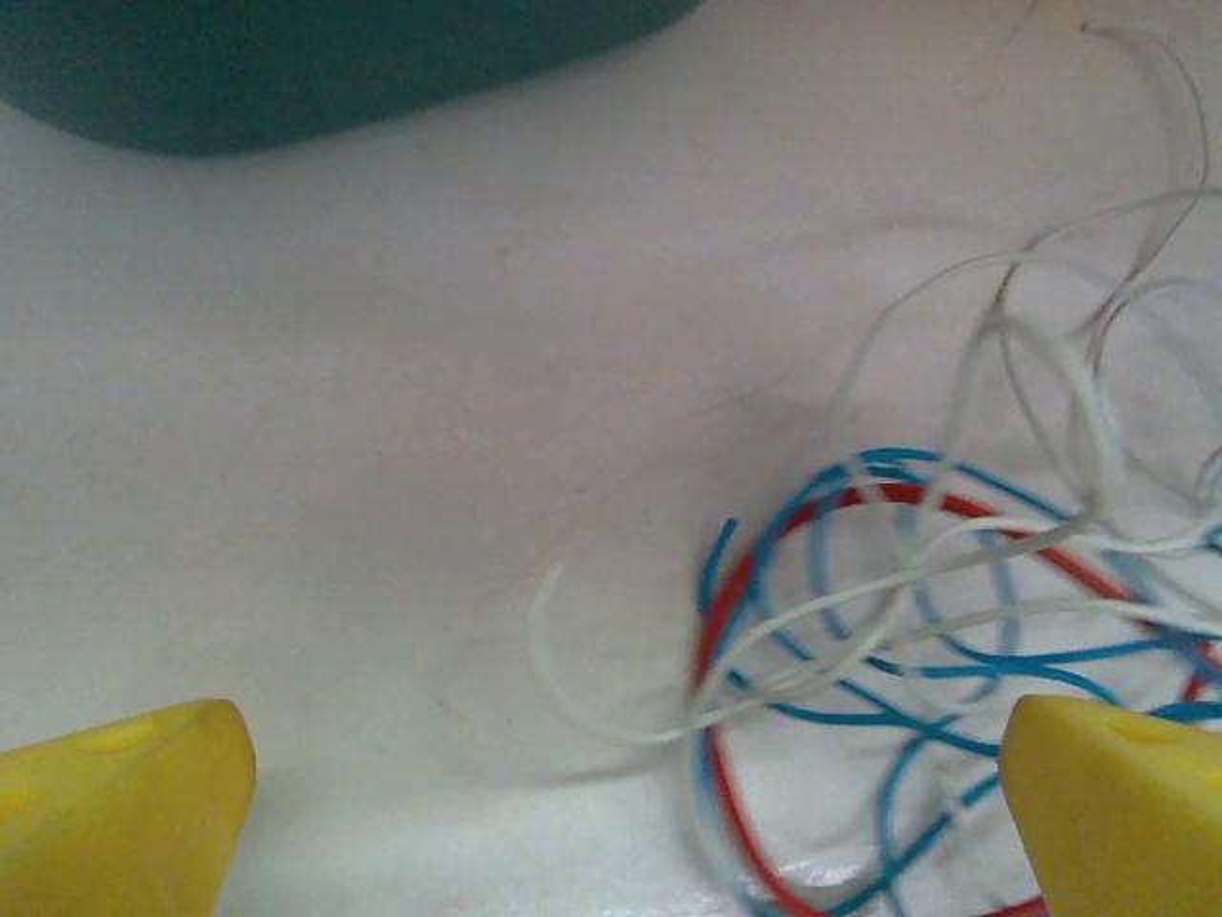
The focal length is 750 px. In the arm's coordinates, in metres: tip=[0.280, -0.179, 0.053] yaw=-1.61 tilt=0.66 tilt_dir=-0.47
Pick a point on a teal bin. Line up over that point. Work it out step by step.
Teal bin: at (184, 77)
Spot straight below the gripper: (558, 691)
Gap right in the picture: about -0.054 m
Gap up in the picture: about 0.079 m
Picture right, in the arm's axes = (cos(yaw), sin(yaw)) = (cos(-1.61), sin(-1.61)) = (-0.039, -0.999)
Picture up, in the arm's axes = (-sin(yaw), cos(yaw)) = (0.999, -0.039)
Move = gap right * picture right + gap up * picture up = -0.054 * (-0.039, -0.999) + 0.079 * (0.999, -0.039) = (0.081, 0.051) m
Target = tip + move = (0.280, -0.179) + (0.081, 0.051) = (0.361, -0.128) m
Distance to move = sqrt(0.081^2 + 0.051^2) = 0.096 m
Lined up before the move (within 0.02 m)? 0.096 >= 0.02, so no
